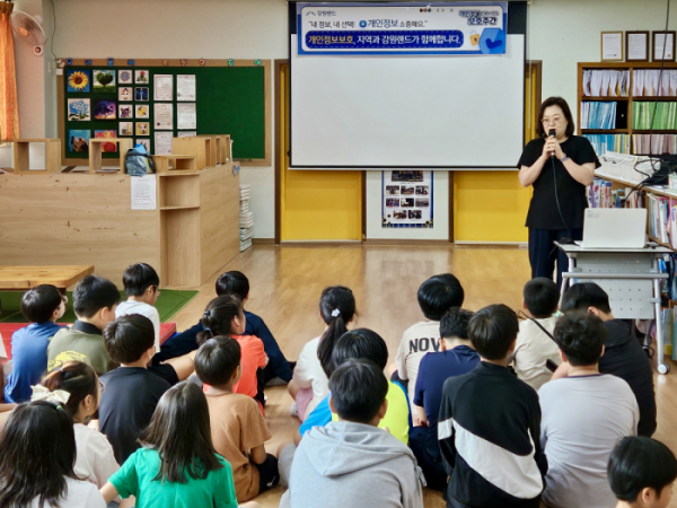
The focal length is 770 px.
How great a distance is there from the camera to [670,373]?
4172mm

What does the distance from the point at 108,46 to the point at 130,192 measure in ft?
10.9

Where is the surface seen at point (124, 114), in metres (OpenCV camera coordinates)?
(-2.43, -1.59, 8.73)

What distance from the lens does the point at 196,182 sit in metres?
6.36

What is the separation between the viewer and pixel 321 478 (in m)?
1.72

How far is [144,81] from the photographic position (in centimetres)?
867

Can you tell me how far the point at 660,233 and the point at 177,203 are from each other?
147 inches

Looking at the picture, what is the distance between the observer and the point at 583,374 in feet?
7.93

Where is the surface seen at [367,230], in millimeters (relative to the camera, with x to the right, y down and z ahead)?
(336, -270, 8953)

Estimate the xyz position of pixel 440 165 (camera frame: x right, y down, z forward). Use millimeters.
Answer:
(1157, -1004, 8695)

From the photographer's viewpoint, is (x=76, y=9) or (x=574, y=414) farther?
(x=76, y=9)

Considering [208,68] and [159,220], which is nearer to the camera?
[159,220]

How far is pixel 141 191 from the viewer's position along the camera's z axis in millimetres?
6047

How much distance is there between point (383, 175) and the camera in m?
8.81

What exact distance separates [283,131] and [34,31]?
2.84m

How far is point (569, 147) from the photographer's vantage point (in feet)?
14.5

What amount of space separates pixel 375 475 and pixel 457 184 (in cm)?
738

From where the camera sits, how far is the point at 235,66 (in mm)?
8648

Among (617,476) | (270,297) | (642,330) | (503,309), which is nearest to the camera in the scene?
(617,476)

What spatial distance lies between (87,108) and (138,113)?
577 millimetres

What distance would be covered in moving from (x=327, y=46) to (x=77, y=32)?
9.28 feet

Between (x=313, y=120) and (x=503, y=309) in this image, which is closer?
(x=503, y=309)

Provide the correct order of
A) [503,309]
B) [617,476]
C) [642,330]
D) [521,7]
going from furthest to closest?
[521,7] → [642,330] → [503,309] → [617,476]
